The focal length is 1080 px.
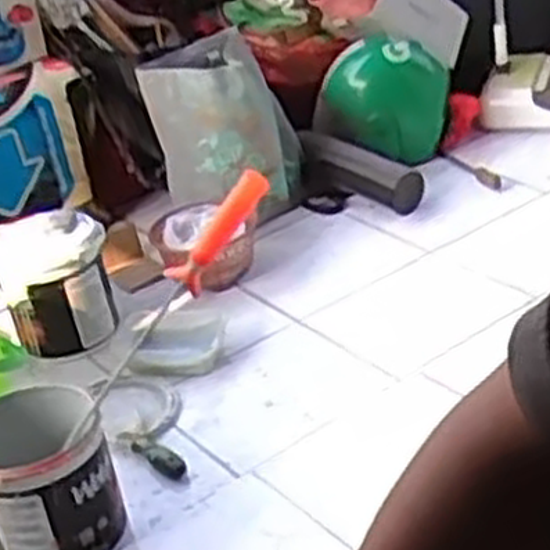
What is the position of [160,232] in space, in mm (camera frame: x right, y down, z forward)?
(-197, -73, 1874)

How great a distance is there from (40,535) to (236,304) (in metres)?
0.56

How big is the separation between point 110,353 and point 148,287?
5.62 inches

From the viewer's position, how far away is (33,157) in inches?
74.68

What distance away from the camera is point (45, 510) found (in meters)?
1.22

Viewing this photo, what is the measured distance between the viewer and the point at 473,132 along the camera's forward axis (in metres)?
2.12

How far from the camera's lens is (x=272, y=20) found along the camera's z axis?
2187mm

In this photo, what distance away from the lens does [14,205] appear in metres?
1.89

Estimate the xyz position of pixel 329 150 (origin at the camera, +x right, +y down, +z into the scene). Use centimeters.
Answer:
(10.1, -23.0, 201.8)

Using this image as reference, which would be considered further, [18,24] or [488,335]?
[18,24]

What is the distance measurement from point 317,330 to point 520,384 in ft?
4.42

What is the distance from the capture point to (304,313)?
5.583 ft

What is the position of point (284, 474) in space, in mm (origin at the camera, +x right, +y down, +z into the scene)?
(12, 252, 1356)

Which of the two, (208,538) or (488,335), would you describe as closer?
(208,538)

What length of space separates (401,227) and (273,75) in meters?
0.40

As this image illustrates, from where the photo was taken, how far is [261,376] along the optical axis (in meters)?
1.53

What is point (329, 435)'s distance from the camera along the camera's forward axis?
1412 mm

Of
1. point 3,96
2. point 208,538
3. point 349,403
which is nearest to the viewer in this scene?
point 208,538

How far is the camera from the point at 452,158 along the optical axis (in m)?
2.05

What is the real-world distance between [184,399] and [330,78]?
0.82 metres

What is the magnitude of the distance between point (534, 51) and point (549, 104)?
19.0 centimetres

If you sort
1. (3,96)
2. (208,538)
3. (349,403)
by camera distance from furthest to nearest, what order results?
(3,96), (349,403), (208,538)
